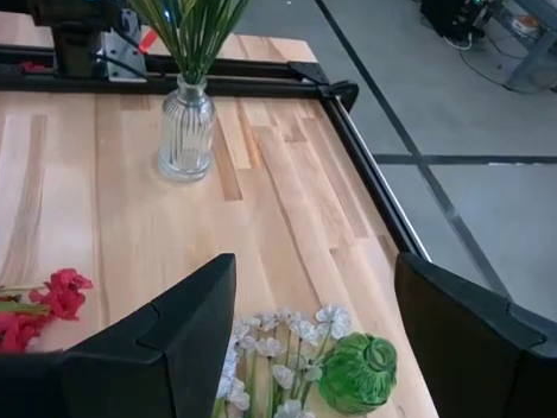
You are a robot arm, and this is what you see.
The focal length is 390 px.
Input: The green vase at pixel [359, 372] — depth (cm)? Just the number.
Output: 32.6
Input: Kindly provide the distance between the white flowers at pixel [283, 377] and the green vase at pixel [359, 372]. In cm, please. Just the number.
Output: 7.0
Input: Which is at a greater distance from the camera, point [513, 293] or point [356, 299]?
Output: point [513, 293]
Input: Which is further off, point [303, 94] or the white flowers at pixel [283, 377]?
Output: point [303, 94]
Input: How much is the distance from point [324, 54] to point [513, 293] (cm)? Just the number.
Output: 173.6
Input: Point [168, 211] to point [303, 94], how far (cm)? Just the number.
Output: 32.2
